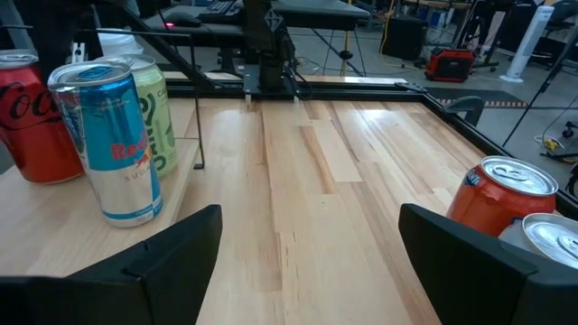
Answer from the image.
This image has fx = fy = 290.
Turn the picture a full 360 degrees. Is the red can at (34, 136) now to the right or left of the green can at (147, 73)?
left
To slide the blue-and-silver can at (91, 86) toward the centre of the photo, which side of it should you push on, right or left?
left
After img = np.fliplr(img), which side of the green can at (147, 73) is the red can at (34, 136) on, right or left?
right
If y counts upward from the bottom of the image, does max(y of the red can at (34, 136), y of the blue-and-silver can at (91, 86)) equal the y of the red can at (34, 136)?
no
